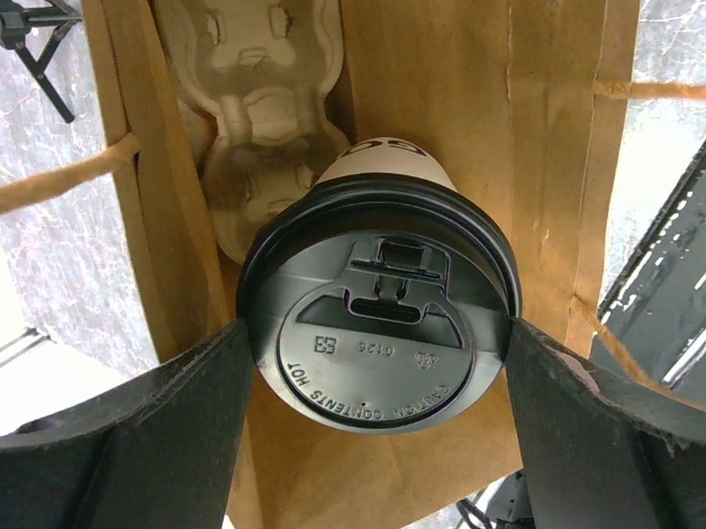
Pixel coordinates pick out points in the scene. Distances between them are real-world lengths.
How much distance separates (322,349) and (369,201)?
4.6cm

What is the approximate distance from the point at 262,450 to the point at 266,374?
0.192 ft

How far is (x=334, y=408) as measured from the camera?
15.6 centimetres

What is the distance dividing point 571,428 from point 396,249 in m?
0.059

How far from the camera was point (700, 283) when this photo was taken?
309mm

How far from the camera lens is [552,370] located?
99 millimetres

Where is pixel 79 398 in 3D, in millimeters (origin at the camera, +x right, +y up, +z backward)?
(-425, -209, -781)

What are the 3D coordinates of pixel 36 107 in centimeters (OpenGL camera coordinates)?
(-32.7, 16.3, -52.2)

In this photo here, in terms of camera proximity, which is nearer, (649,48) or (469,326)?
(469,326)

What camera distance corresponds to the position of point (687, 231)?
29.9 cm

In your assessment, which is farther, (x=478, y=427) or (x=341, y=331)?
(x=478, y=427)

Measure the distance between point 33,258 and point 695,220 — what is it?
0.753 metres

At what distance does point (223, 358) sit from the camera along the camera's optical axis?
11.5 centimetres

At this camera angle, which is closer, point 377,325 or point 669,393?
point 377,325

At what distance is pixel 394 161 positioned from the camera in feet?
0.553

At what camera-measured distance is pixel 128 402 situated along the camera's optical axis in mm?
86

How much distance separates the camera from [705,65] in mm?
256
